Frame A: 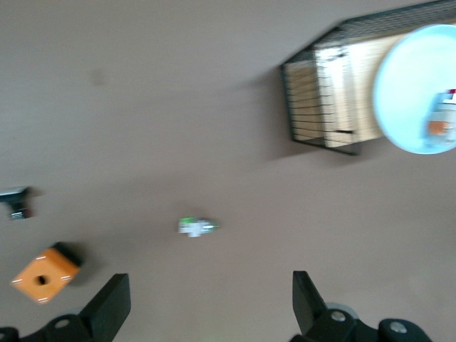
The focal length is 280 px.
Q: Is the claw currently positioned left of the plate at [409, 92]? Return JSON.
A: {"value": true}
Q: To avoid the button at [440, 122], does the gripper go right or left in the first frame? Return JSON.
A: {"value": "left"}
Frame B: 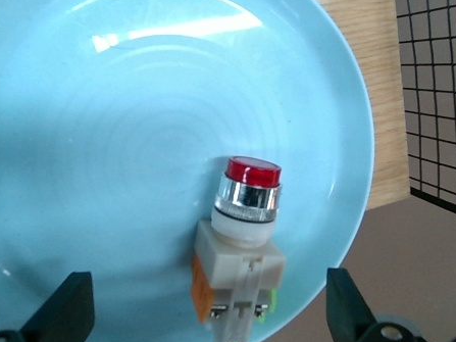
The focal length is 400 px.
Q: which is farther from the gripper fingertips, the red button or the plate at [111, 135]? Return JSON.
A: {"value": "plate"}
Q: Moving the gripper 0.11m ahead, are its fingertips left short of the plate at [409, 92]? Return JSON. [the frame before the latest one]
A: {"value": true}
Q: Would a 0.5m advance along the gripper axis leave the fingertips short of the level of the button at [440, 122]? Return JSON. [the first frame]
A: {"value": false}
